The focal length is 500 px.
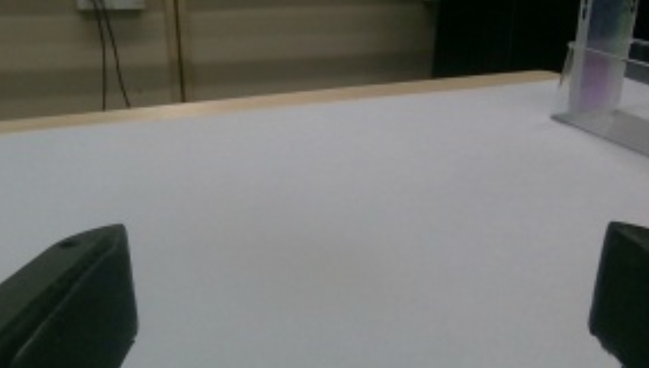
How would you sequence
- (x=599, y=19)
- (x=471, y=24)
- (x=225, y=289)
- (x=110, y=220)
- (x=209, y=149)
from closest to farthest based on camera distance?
1. (x=225, y=289)
2. (x=110, y=220)
3. (x=209, y=149)
4. (x=599, y=19)
5. (x=471, y=24)

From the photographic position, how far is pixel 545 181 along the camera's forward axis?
37.9cm

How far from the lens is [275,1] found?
1.587 metres

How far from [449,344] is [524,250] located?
3.92 inches

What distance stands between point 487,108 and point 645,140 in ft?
0.482

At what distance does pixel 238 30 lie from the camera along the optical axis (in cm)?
157.3

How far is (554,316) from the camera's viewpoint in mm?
243

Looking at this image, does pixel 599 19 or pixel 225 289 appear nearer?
pixel 225 289

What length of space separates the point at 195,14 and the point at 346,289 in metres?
1.406

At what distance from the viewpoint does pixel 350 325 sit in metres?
0.228

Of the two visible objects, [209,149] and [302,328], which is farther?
[209,149]

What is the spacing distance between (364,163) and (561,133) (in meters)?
0.211

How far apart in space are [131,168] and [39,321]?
304 millimetres

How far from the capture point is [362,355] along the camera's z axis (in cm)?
21.3

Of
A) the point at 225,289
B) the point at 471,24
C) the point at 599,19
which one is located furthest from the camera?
the point at 471,24

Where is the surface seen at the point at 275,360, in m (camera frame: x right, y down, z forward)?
(-0.021, 0.075, 0.207)

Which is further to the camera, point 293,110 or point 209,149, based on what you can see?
point 293,110

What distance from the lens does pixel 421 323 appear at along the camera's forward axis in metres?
0.233

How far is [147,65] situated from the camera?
1.463 meters

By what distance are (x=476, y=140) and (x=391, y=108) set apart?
3.86 inches

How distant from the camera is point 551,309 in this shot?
24.8 centimetres

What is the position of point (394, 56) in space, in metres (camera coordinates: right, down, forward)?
(0.262, -0.483, 1.917)

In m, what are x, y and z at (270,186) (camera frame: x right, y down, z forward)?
(-0.037, 0.002, 0.343)
